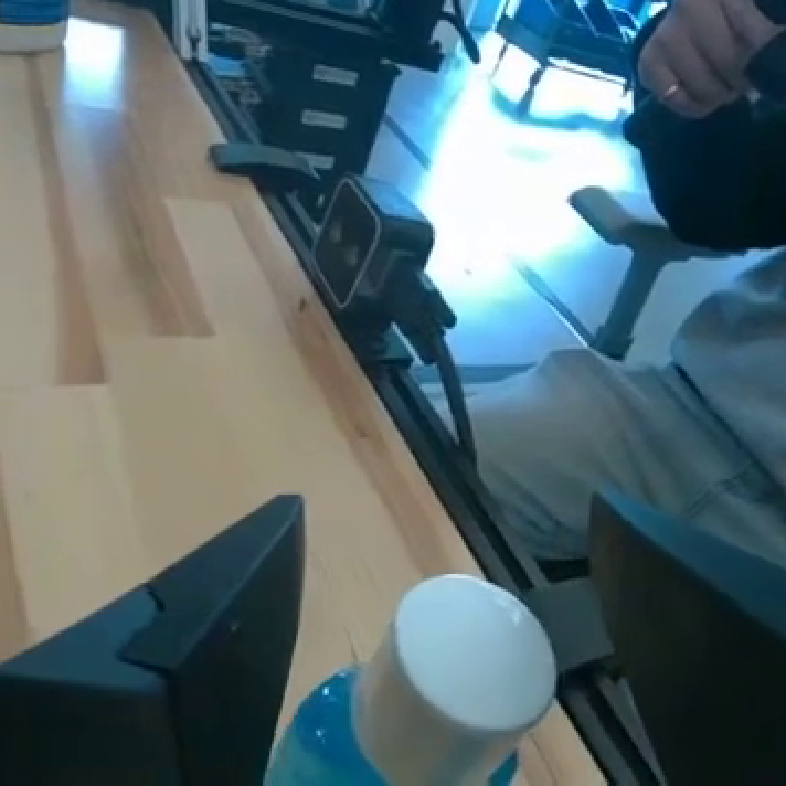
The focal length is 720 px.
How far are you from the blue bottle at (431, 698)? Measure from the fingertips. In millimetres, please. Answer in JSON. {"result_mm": 32}
